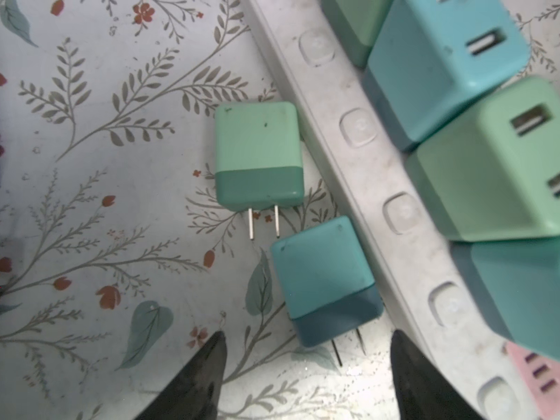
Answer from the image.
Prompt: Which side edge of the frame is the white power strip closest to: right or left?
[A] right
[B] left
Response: A

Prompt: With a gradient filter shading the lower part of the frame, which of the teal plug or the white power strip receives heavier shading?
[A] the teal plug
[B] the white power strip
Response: A

